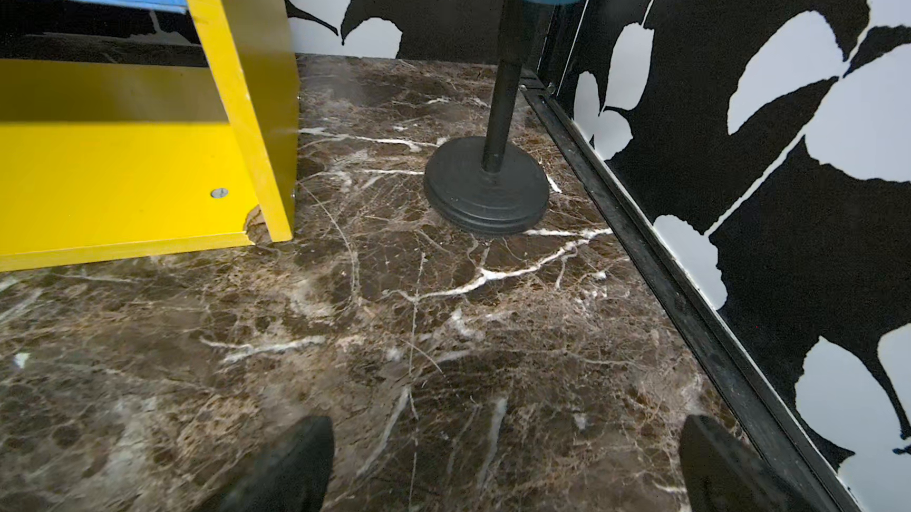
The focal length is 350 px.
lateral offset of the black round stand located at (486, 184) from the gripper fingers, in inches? 0.6 in left.
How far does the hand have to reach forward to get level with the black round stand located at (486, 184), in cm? 21.5 cm.
